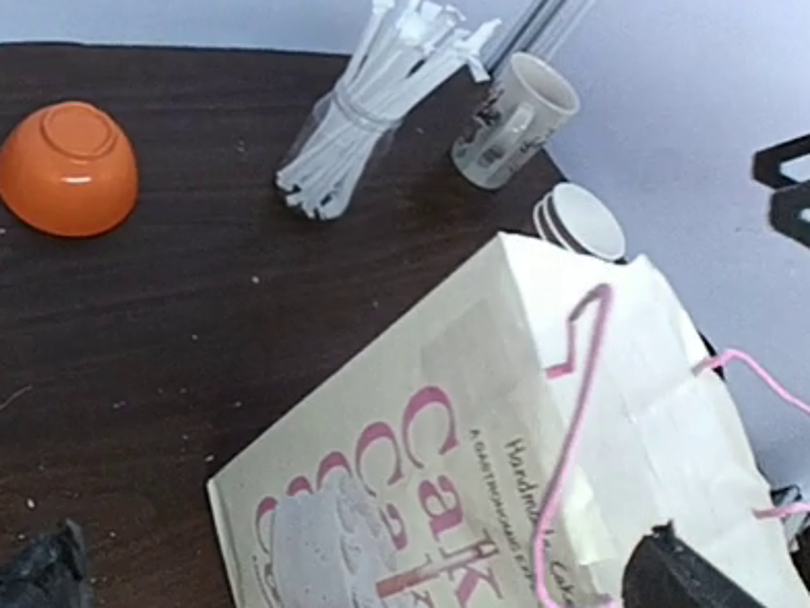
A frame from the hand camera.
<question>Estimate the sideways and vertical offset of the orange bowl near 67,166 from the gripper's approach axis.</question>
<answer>21.0 cm left, 7.4 cm down</answer>
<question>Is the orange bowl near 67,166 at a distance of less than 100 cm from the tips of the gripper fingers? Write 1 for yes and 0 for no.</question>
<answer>1</answer>
